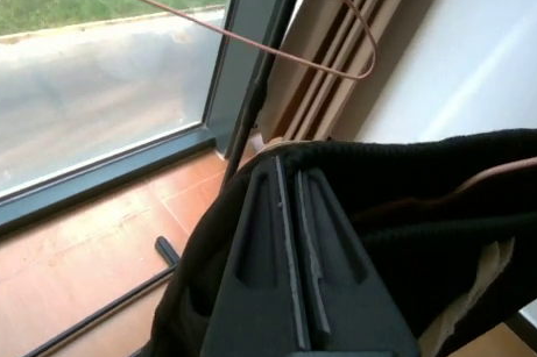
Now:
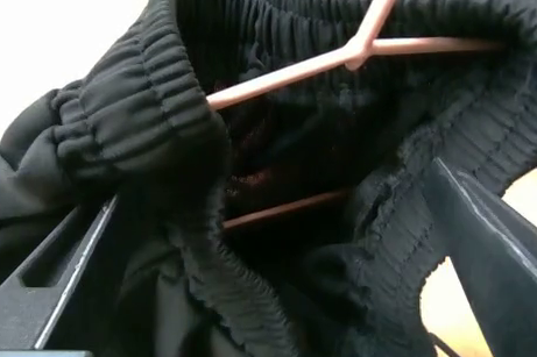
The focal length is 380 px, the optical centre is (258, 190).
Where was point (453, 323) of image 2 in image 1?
out of view
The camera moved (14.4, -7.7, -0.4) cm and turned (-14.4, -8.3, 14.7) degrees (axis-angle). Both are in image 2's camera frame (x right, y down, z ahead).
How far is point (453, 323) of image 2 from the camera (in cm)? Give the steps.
In image 1: out of view, so can't triangulate
Depth ≈ 116.7 cm
